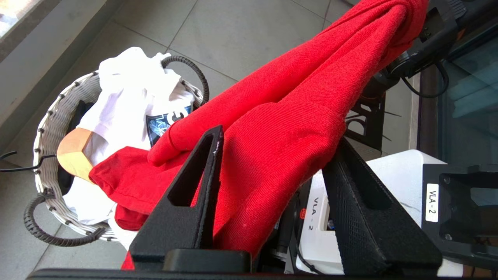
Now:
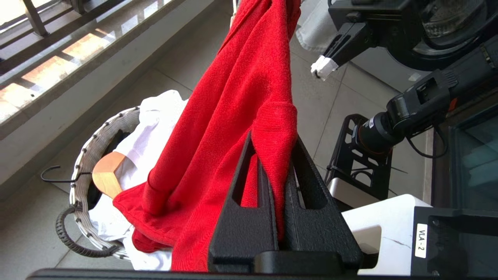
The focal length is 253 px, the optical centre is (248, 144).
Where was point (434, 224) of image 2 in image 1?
[445, 182]
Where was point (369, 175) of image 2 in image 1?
[362, 123]
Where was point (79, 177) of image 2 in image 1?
[43, 161]
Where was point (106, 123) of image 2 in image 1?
[61, 96]
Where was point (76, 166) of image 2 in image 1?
[35, 150]
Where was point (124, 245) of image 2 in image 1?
[110, 226]
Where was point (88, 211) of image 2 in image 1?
[63, 196]
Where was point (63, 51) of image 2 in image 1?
out of view
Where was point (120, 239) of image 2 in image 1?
[105, 221]
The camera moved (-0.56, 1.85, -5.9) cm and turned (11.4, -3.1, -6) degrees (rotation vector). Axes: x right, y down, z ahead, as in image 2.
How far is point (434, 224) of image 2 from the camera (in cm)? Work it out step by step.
Match in image 1: (445, 182)
Lens distortion: small
Without the rotation = (445, 182) rotated by (-11.4, 3.1, 6) degrees = (473, 263)
Shift in x = 473 - 434 = 39 px
Pixels from centre = 473 - 248 = 225 px
Depth = (focal length × move right - pixels from centre × move ahead) / shift = (253 × (-0.56) - 225 × (-5.9)) / 39 = (-141.68 - (-1327.5)) / 39 = 1185.82 / 39 = 30.4 cm
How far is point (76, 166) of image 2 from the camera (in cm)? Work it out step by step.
Match in image 1: (35, 150)
Lens distortion: small
Without the rotation = (35, 150) rotated by (-11.4, 3.1, 6) degrees = (52, 179)
Shift in x = 52 - 76 = -24 px
Pixels from centre = 52 - 248 = -196 px
Depth = (focal length × move right - pixels from centre × move ahead) / shift = (253 × (-0.56) - (-196) × (-5.9)) / (-24) = (-141.68 - 1156.4) / (-24) = -1298.08 / (-24) = 54.1 cm
